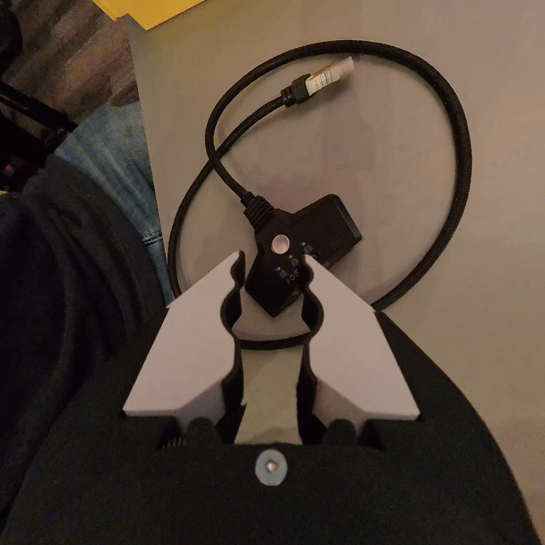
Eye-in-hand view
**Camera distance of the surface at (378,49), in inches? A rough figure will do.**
roughly 8in

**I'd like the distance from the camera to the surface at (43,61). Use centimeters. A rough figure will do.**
roughly 185cm

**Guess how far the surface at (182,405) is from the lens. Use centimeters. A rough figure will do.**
roughly 6cm

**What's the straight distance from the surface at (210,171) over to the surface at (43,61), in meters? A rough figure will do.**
roughly 2.54m

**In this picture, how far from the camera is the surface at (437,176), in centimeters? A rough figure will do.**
roughly 19cm

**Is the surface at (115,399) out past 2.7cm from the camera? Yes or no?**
yes

